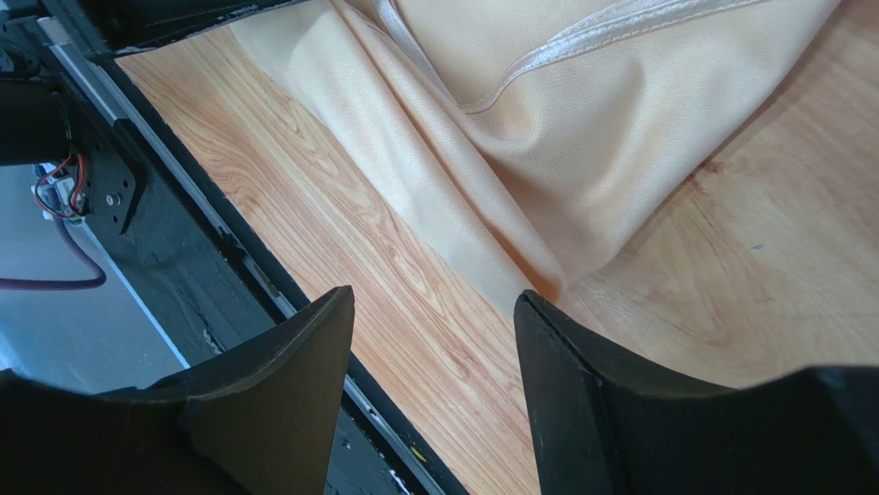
From the wrist camera, does the cloth at (523,114) show up left or right of the gripper?

Right.

How far away along the pointing direction is the cloth at (523,114) from the gripper fingertips? (Unit: centimeters) A rough figure will do. Don't use digits.

Seven centimetres.

